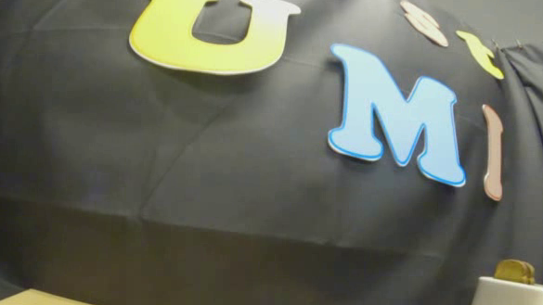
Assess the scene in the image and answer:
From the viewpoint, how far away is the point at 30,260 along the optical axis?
373 mm

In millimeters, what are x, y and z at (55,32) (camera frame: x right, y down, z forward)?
(-458, -365, 503)

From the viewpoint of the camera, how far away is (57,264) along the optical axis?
388mm

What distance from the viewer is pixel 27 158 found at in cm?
41.3

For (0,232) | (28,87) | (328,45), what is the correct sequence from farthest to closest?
1. (328,45)
2. (28,87)
3. (0,232)

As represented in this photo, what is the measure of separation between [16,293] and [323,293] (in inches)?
23.70

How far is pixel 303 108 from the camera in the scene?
0.59 m

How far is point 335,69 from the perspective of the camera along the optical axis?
25.34 inches

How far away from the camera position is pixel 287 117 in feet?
1.87

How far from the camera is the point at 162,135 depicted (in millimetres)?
497

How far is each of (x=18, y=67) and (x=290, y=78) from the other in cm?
59.2

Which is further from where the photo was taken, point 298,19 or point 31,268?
point 298,19

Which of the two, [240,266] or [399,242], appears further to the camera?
[399,242]

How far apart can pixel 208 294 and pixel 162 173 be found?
250 millimetres

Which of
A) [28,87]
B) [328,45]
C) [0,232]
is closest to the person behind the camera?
[0,232]

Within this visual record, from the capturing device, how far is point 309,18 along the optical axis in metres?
0.69

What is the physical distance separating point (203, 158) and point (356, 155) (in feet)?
0.97

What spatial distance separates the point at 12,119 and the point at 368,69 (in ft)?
2.54

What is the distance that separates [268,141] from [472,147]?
58.7cm

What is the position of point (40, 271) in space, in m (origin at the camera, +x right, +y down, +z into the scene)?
(-0.421, 0.217, 0.376)

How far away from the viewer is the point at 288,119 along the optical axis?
22.43 inches

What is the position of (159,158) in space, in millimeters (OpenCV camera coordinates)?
(-190, 5, 483)

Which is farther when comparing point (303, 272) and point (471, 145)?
point (471, 145)
